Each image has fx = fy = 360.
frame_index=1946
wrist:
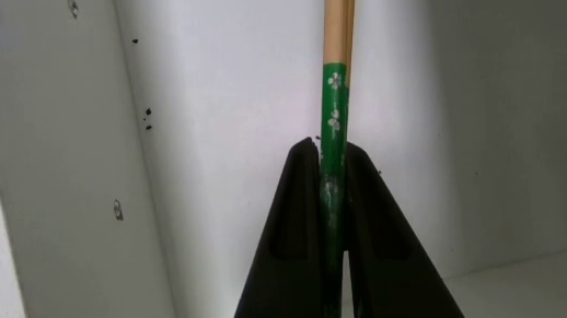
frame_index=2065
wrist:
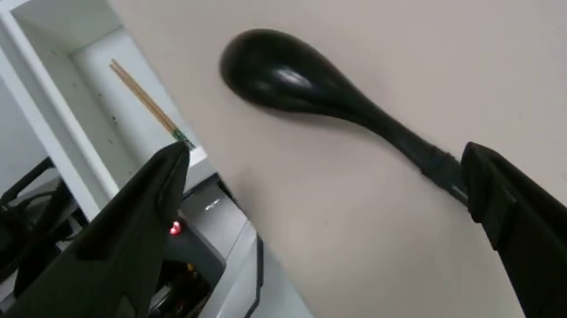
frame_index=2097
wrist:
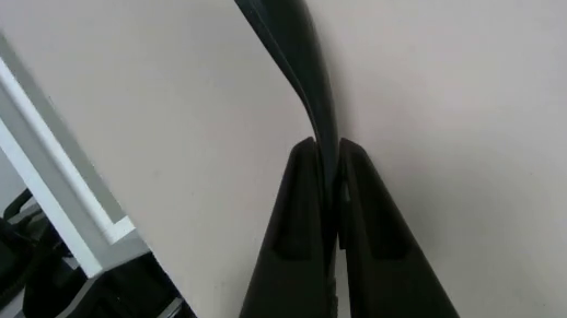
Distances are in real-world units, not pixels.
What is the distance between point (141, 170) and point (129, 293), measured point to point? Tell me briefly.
Somewhere around 67.7 cm.
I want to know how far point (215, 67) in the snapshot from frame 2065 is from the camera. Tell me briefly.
Maybe 17.9 cm.
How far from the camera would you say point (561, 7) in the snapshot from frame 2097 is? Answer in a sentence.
The depth is 11.8 cm.
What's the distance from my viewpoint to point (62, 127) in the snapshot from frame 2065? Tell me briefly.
Estimated at 44.6 cm.
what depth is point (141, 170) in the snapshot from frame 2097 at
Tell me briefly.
Depth: 11.8 cm.
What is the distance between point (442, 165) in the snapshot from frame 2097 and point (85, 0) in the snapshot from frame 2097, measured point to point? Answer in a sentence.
I'd say 13.3 cm.
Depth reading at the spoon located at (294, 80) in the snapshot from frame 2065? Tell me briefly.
Maybe 15.5 cm.
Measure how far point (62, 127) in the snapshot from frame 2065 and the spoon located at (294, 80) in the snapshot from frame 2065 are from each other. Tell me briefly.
Looks like 40.1 cm.
